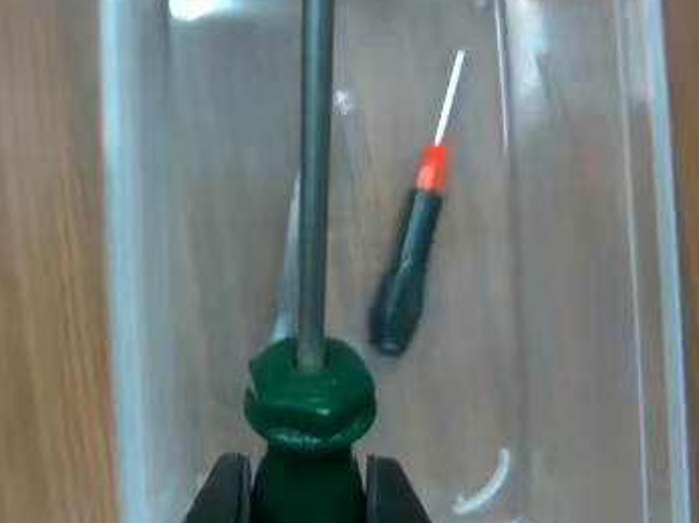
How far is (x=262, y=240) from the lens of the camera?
0.299 metres

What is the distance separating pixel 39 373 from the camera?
278 millimetres

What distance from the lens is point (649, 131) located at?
0.755 ft

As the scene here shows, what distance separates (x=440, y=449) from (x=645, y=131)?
0.169 m

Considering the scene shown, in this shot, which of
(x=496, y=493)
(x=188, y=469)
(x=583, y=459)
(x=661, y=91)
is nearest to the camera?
(x=661, y=91)

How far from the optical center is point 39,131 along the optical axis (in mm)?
279

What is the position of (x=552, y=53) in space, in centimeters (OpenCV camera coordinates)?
(8.5, -8.8, 27.8)

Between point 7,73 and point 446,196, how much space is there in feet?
0.682

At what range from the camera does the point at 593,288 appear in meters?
0.260

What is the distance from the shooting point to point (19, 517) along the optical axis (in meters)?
0.275

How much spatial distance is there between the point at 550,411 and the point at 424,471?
70 mm

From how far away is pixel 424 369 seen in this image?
314mm

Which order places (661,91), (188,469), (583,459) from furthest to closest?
(188,469), (583,459), (661,91)

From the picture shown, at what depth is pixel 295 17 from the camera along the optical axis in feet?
0.997

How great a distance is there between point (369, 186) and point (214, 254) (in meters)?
0.079

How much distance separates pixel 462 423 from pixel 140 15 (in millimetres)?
243

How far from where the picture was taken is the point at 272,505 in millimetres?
81

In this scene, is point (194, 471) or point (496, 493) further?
point (496, 493)

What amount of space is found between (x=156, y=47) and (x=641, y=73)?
0.201m

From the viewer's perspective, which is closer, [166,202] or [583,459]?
[583,459]

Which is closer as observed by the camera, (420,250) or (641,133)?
(641,133)

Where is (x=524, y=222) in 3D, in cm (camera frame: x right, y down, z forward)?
(8.5, -1.9, 32.6)

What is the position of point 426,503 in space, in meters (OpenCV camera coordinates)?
(0.036, 0.115, 0.313)
